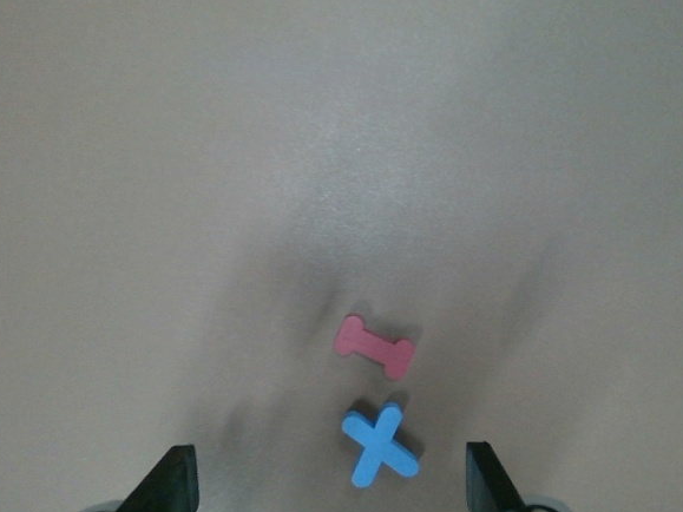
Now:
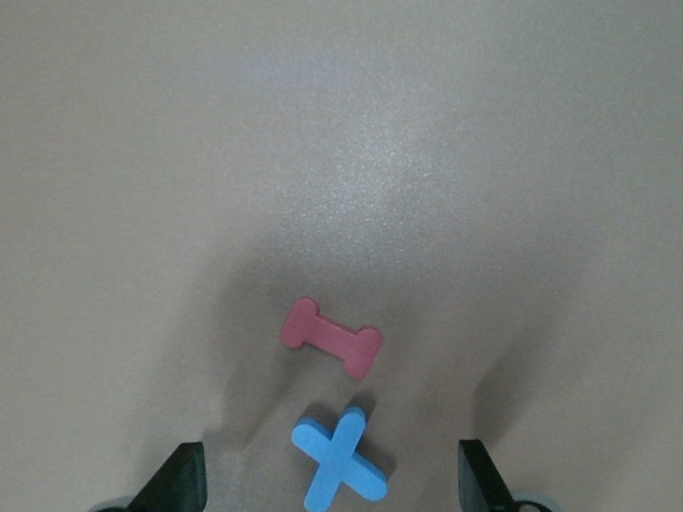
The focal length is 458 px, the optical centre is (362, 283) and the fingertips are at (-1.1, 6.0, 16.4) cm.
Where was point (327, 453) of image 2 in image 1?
[371, 439]
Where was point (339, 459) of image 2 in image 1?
[380, 444]
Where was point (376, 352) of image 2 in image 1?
[411, 358]
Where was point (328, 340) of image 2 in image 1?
[372, 349]
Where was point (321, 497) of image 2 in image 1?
[365, 474]
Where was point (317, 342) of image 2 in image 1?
[363, 351]
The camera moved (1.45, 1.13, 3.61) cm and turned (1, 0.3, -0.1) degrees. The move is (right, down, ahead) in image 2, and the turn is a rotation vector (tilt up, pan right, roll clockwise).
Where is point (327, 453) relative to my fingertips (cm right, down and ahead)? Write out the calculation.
Same point in image 1: (371, 439)
Lens distortion: small
Corrected for the turn = (371, 439) rotated by (-1, -0.3, 0.1) degrees = (368, 448)
Disparity in x = 368 − 327 = 41 px
Pixels from centre = 368 − 362 = 6 px
Depth = (focal length × move right − pixels from centre × move ahead) ÷ disparity = (458 × 1.45 − 6 × 3.61) ÷ 41 = (664.1 − 21.66) ÷ 41 = 642.44 ÷ 41 = 15.7 cm
Right of the camera = (x − centre x) × depth ÷ focal length = (327 − 362) × 15.7 ÷ 458 = -1.2 cm
Down from the camera = (y − centre y) × depth ÷ focal length = (453 − 283) × 15.7 ÷ 458 = 5.8 cm
Offset = (right, down, depth) − fingertips = (-1.2, 5.8, 15.7) − (-1.1, 6.0, 16.4) = (-0.1, -0.2, -0.7) cm
Would closing now pinch that exact spot? yes
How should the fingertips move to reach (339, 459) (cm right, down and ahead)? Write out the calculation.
Same point in image 1: (380, 444)
Lens distortion: small
Corrected for the turn = (380, 444) rotated by (-1, -0.3, 0.1) degrees = (377, 453)
Disparity in x = 377 − 339 = 38 px
Pixels from centre = 377 − 362 = 15 px
Depth = (focal length × move right − pixels from centre × move ahead) ÷ disparity = (458 × 1.45 − 15 × 3.61) ÷ 38 = (664.1 − 54.15) ÷ 38 = 609.95 ÷ 38 = 16.1 cm
Right of the camera = (x − centre x) × depth ÷ focal length = (339 − 362) × 16.1 ÷ 458 = -0.8 cm
Down from the camera = (y − centre y) × depth ÷ focal length = (459 − 283) × 16.1 ÷ 458 = 6.2 cm
Offset = (right, down, depth) − fingertips = (-0.8, 6.2, 16.1) − (-1.1, 6.0, 16.4) = (0.3, 0.2, -0.3) cm
Would closing now pinch that exact spot? yes
